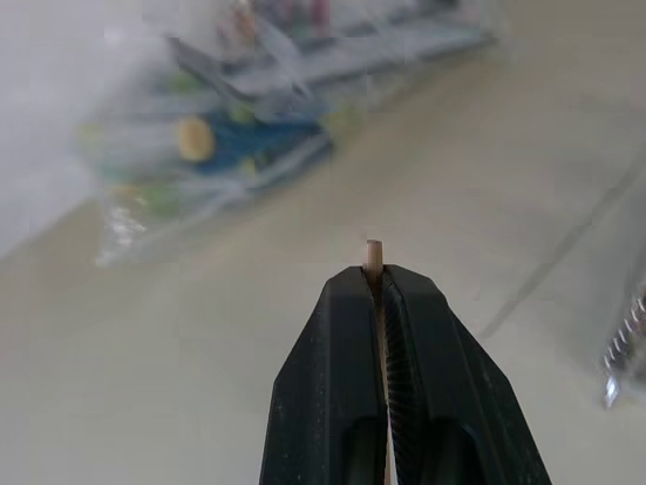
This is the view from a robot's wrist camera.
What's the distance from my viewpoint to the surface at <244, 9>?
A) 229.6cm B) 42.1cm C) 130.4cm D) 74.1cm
B
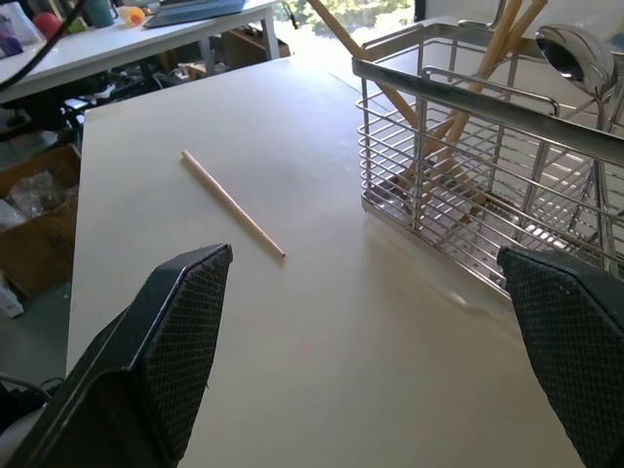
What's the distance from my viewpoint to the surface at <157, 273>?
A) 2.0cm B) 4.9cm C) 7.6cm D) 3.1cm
C
